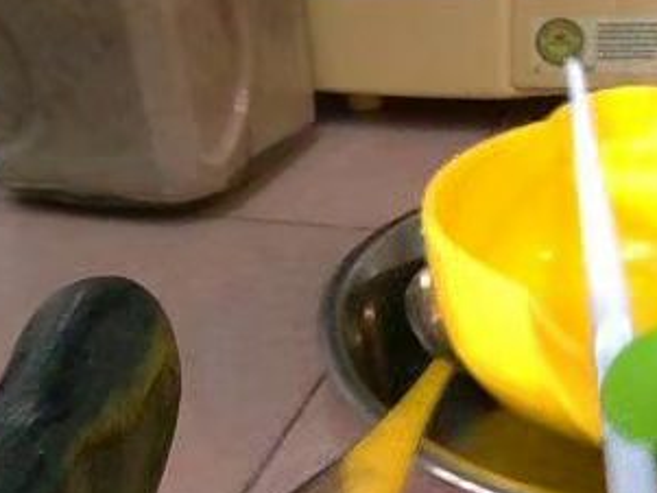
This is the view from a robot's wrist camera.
Does the spot at pixel (186, 51) lie farther from the camera than the spot at pixel (422, 446)? Yes.
How far does the spot at pixel (197, 14) sit from the spot at pixel (186, 51) in cm? Digits only. 1.4
Distance between the spot at pixel (1, 127) and the spot at pixel (400, 293) please
(Unit: cm) Digits only. 19.3
Ranking the spot at pixel (1, 127) and the spot at pixel (518, 385) by distance from the camera, which comes out farther? spot at pixel (1, 127)
How far away does the spot at pixel (282, 188) sit from the point where this was shot in cm? Digits only. 36.7
Does the spot at pixel (197, 14) sit beyond the 24 centimetres mark from the camera? Yes.
